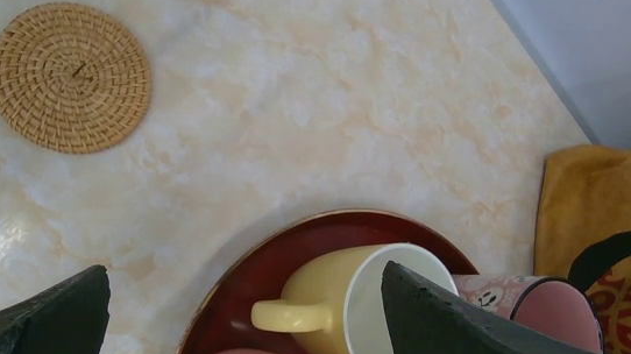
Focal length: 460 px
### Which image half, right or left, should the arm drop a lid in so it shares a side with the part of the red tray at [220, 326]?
Left

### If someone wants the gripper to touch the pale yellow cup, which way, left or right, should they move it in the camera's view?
Right

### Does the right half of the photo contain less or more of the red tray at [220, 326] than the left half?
Less

